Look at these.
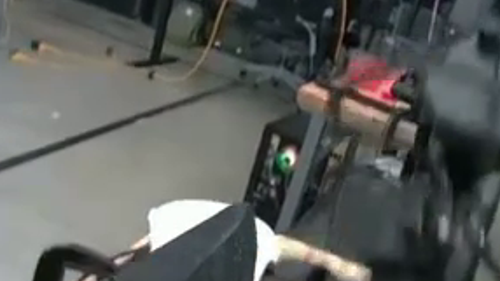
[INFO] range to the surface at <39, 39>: 4.8 m
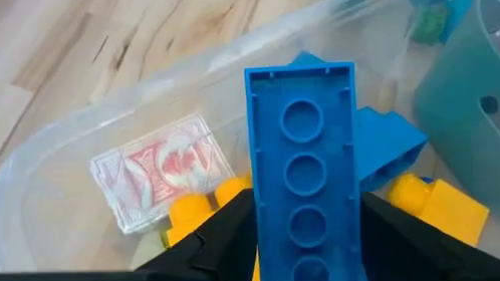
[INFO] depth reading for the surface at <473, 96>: 0.2 m
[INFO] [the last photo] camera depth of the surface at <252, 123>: 0.1 m
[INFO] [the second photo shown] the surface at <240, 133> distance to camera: 0.3 m
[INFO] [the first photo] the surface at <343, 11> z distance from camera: 4.6 m
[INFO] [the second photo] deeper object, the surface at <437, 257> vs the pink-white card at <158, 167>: the pink-white card at <158, 167>
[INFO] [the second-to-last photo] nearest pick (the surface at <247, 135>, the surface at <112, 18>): the surface at <247, 135>
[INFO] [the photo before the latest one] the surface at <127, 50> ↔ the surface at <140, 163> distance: 2.2 m
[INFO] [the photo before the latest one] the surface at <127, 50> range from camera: 5.2 m
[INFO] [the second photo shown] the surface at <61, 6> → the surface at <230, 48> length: 0.3 m
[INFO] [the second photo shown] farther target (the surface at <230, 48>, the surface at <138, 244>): the surface at <138, 244>
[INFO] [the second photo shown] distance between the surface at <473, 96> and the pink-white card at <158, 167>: 0.2 m
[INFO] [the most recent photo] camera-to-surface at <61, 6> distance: 0.3 m
